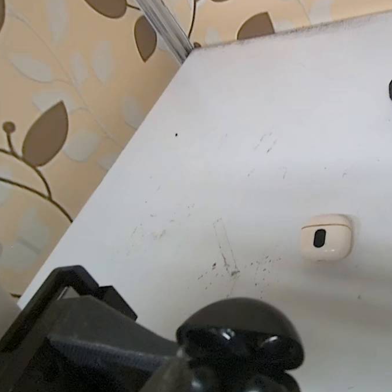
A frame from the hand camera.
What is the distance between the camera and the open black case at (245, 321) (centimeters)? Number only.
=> 14.7
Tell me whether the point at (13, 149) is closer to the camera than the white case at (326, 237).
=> No.
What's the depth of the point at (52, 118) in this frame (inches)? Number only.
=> 29.1
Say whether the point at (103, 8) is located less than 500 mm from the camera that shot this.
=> No.
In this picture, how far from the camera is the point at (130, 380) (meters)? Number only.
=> 0.198
